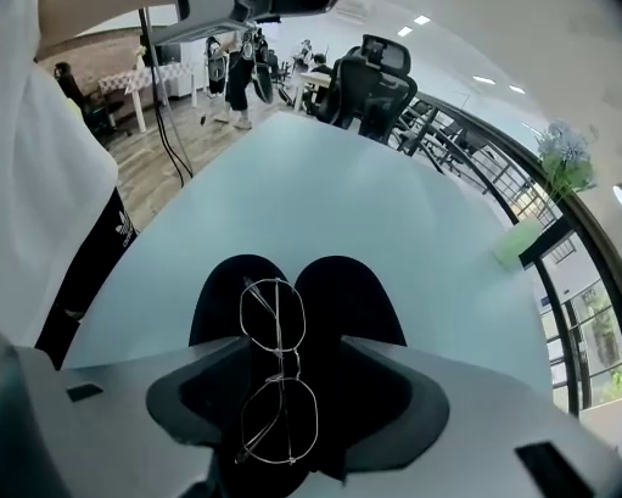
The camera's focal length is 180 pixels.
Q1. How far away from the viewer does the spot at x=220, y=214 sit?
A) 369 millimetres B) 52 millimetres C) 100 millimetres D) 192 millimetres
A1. D

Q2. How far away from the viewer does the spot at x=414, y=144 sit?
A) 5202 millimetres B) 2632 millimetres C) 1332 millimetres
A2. C

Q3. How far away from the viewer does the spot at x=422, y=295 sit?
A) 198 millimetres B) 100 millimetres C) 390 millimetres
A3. A

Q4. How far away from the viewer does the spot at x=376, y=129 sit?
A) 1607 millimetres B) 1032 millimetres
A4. B

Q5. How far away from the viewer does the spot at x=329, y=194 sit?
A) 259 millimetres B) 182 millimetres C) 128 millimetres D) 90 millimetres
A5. A

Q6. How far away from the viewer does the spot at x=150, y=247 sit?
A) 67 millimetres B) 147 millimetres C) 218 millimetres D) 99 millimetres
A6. B

